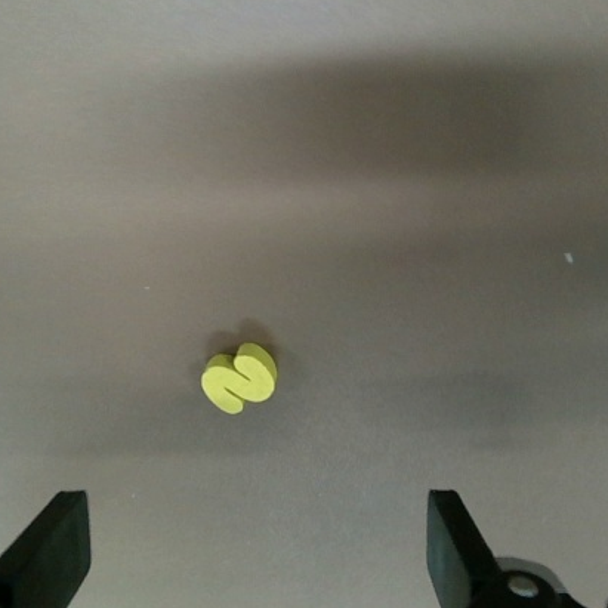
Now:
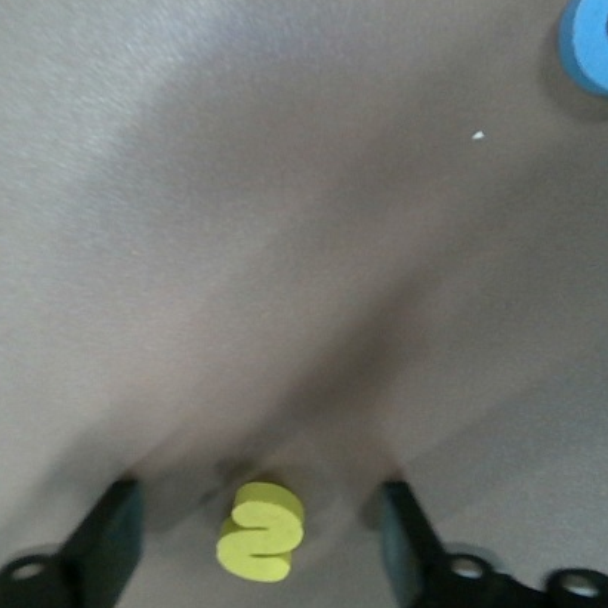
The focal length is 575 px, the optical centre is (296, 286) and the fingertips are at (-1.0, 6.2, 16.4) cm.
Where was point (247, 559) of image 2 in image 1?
[220, 389]
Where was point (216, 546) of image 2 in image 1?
[206, 369]
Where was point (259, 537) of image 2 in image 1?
[239, 381]
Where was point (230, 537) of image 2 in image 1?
[220, 369]
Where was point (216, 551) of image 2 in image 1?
[204, 371]
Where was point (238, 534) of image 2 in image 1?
[228, 371]
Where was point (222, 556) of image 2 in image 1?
[205, 377]
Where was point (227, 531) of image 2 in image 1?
[220, 364]
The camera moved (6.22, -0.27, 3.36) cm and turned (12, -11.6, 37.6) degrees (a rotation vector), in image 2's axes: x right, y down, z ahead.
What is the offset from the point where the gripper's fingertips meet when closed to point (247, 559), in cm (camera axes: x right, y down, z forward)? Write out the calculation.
Same point in image 1: (220, 389)
Lens distortion: small
Corrected for the turn = (220, 389) rotated by (-12, 11.6, -37.6) degrees = (453, 502)
Disparity in x = 453 - 247 = 206 px
Pixels from centre = 453 - 296 = 157 px
Depth = (focal length · move right - pixels from centre · move ahead) / disparity = (575 · 6.22 - 157 · 3.36) / 206 = (3576.5 - 527.52) / 206 = 3048.98 / 206 = 14.8 cm
Right of the camera = (x - centre x) · depth / focal length = (247 - 296) · 14.8 / 575 = -1.3 cm
Down from the camera = (y - centre y) · depth / focal length = (559 - 286) · 14.8 / 575 = 7.0 cm
Offset = (right, down, depth) - fingertips = (-1.3, 7.0, 14.8) - (-1.0, 6.2, 16.4) = (-0.3, 0.8, -1.6) cm
Would the fingertips close on that exact spot? yes
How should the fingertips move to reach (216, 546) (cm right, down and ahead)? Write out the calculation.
Same point in image 1: (206, 369)
Lens distortion: small
Corrected for the turn = (206, 369) rotated by (-12, 11.6, -37.6) degrees = (427, 492)
Disparity in x = 427 - 216 = 211 px
Pixels from centre = 427 - 296 = 131 px
Depth = (focal length · move right - pixels from centre · move ahead) / disparity = (575 · 6.22 - 131 · 3.36) / 211 = (3576.5 - 440.16) / 211 = 3136.34 / 211 = 14.9 cm
Right of the camera = (x - centre x) · depth / focal length = (216 - 296) · 14.9 / 575 = -2.1 cm
Down from the camera = (y - centre y) · depth / focal length = (546 - 286) · 14.9 / 575 = 6.7 cm
Offset = (right, down, depth) - fingertips = (-2.1, 6.7, 14.9) - (-1.0, 6.2, 16.4) = (-1.1, 0.5, -1.5) cm
Would the fingertips close on that exact spot? yes
